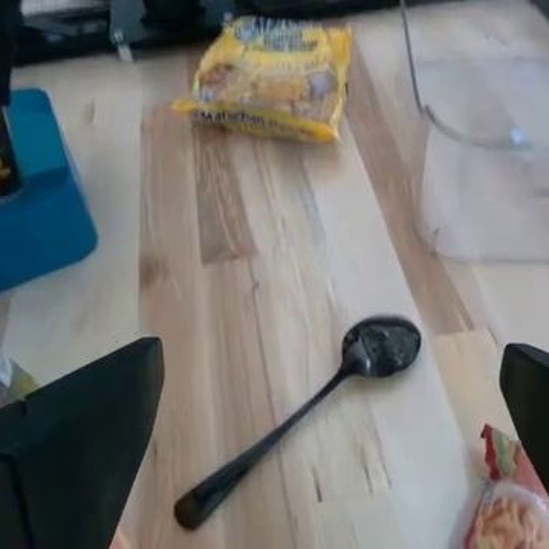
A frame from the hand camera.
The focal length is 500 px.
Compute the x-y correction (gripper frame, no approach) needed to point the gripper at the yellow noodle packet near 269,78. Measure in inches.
Left 1.0in / up 2.6in.

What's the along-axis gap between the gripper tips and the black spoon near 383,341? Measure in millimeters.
~166mm.

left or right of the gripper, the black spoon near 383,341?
Right.

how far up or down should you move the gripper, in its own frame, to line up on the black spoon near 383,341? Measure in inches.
Down 3.3in.

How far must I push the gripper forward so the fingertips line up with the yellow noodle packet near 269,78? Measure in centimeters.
~32.2cm.

